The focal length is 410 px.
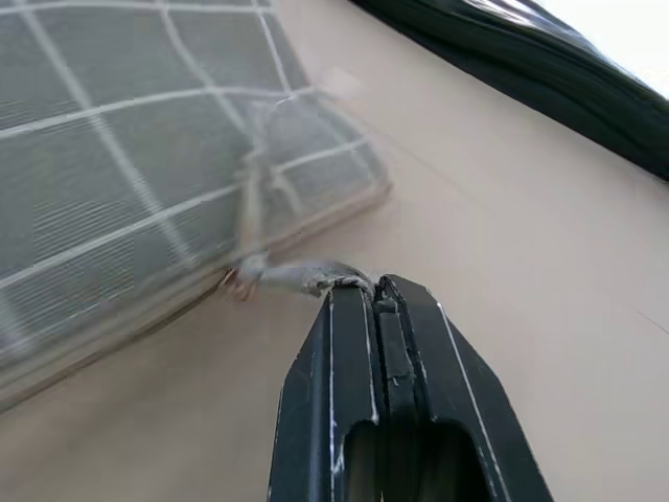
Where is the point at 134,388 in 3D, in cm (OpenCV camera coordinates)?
(-4.7, 3.3, 9.9)

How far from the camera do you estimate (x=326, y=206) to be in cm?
13.4

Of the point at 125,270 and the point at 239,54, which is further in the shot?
the point at 239,54

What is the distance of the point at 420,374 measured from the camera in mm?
61

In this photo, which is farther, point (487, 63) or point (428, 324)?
point (487, 63)

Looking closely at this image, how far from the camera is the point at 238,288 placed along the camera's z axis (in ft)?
0.367

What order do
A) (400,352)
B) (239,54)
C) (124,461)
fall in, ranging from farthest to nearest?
(239,54), (124,461), (400,352)

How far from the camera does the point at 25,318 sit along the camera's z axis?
0.090m

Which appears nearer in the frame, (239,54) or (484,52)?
(239,54)

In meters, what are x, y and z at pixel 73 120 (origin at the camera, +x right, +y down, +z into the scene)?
(-0.069, -0.035, 0.110)

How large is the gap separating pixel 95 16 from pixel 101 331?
0.097 metres

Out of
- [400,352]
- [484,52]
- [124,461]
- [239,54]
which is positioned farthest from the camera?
[484,52]

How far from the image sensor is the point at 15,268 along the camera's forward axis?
0.092 m

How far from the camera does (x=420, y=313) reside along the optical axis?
0.073m

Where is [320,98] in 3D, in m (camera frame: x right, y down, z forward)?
(-0.003, -0.064, 0.173)

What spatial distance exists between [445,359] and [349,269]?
0.047m

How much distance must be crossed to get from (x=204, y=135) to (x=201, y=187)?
0.020 m

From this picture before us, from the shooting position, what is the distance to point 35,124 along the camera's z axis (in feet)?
0.344

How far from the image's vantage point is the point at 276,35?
17.4cm

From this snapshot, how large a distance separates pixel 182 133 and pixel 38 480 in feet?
0.304

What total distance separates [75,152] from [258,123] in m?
0.056

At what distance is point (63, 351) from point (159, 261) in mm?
29

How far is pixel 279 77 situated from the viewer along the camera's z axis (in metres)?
0.161
